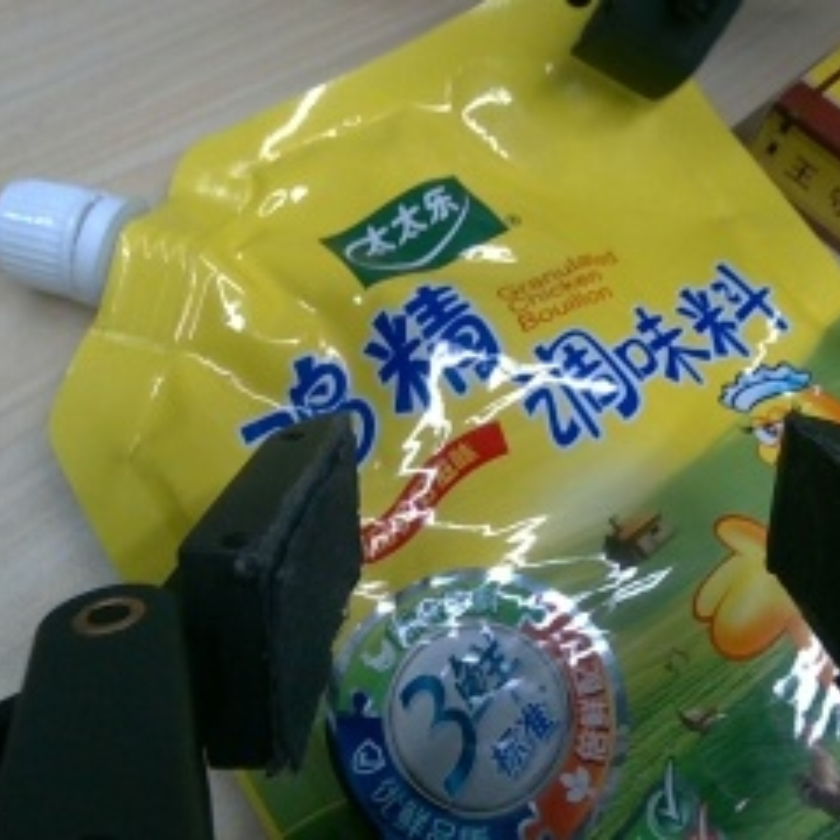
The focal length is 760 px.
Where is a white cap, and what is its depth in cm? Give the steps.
Pixel: (57, 239)
Edges: (40, 287), (73, 187)
Span in pixels = sqrt((73 - 40)^2 + (287 - 187)^2) = 105 px
Actual span: about 1.9 cm
Depth = focal length * actual span / span in pixels = 760 * 1.9 / 105 = 13.8 cm
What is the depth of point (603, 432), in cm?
13.0
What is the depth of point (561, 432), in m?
0.129
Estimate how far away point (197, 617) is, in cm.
6.5
